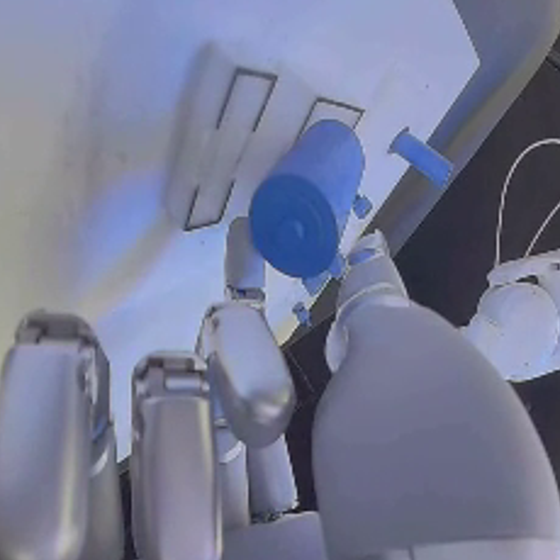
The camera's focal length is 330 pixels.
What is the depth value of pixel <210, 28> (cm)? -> About 8.7 centimeters.
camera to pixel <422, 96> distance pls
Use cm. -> Looks like 21.3 centimeters.
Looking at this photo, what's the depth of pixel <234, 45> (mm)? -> Roughly 96 millimeters.
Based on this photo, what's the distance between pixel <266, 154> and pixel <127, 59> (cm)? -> Roughly 6.7 centimeters in a straight line.
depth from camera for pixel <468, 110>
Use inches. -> The camera is 13.1 inches from pixel <468, 110>.
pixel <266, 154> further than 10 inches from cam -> No
